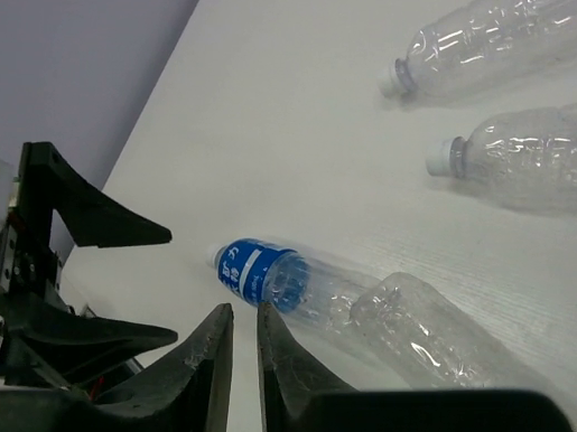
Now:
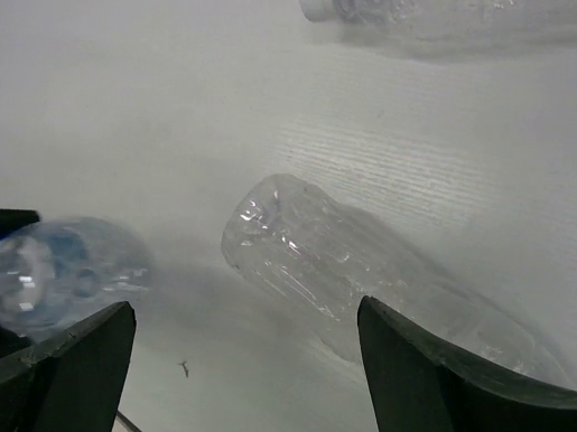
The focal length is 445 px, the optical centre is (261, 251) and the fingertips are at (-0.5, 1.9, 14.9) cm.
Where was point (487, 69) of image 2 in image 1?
[564, 224]
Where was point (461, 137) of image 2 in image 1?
[541, 267]
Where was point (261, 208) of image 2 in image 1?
[388, 295]
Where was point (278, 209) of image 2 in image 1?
[399, 298]
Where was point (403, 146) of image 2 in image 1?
[496, 266]
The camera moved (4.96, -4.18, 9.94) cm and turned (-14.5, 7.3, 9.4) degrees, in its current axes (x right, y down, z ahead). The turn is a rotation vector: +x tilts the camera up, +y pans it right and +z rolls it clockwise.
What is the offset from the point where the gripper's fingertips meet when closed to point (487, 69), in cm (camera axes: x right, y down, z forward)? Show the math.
Same point in image 1: (564, 224)
Lens distortion: small
Without the rotation = (564, 224) rotated by (14.5, -7.3, -9.4) degrees = (485, 68)
Shift in x = 485 - 487 = -2 px, too small to triangulate
Depth: about 22.6 cm
Right of the camera: about 11.7 cm
Down from the camera: about -9.4 cm
From the fingertips = (right, down, depth) - fingertips = (11.7, -9.4, 22.6) - (-0.5, 1.9, 14.9) = (12.2, -11.3, 7.7) cm
Between the fingers? no
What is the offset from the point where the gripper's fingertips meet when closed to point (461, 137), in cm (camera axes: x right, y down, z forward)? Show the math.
Same point in image 1: (541, 267)
Lens distortion: small
Without the rotation = (541, 267) rotated by (14.5, -7.3, -9.4) degrees = (465, 115)
Shift in y = 115 - 137 = -22 px
Pixels from centre = 115 - 251 = -136 px
Depth = (focal length * move down - pixels from centre * move ahead) / shift = (445 * (-4.18) - (-136) * 9.94) / (-22) = (-1860.1 - (-1351.84)) / (-22) = -508.26 / (-22) = 23.1 cm
Right of the camera: about 10.5 cm
Down from the camera: about -6.1 cm
From the fingertips = (right, down, depth) - fingertips = (10.5, -6.1, 23.1) - (-0.5, 1.9, 14.9) = (11.0, -8.0, 8.2) cm
Between the fingers? no
